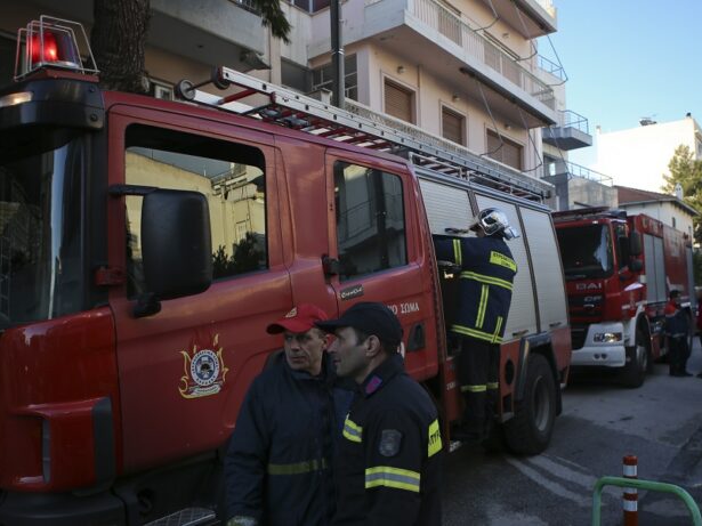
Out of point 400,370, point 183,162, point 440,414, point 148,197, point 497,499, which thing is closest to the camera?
point 400,370

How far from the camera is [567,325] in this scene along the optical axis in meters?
7.24

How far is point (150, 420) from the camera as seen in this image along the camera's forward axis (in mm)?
2648

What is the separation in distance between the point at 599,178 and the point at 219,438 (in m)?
29.8

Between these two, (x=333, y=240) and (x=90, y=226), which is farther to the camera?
(x=333, y=240)

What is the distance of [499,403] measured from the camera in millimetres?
5211

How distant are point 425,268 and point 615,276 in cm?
638

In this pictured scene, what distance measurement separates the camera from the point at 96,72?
2.87 m

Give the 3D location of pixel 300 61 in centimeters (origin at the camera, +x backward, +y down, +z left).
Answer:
(-1463, -456, 113)

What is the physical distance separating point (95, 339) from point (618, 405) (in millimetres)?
8120

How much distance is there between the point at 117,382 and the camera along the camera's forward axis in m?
2.56

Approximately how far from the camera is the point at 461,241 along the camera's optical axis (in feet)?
15.5

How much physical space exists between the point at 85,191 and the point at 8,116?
0.44 m

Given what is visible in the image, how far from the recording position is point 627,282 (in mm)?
9992

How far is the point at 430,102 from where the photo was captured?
17038 millimetres

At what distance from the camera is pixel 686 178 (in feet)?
141

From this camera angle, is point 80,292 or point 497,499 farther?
point 497,499

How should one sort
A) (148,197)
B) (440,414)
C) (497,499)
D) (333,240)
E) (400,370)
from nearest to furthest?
(400,370), (148,197), (333,240), (440,414), (497,499)

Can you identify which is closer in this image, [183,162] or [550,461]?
[183,162]

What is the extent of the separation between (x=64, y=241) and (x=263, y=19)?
795 centimetres

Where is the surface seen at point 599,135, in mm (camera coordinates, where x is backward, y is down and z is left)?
(-63694, -12688, -24710)

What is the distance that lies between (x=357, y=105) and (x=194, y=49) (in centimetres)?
390

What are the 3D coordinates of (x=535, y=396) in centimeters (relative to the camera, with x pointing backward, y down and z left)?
(-628, 130, -181)
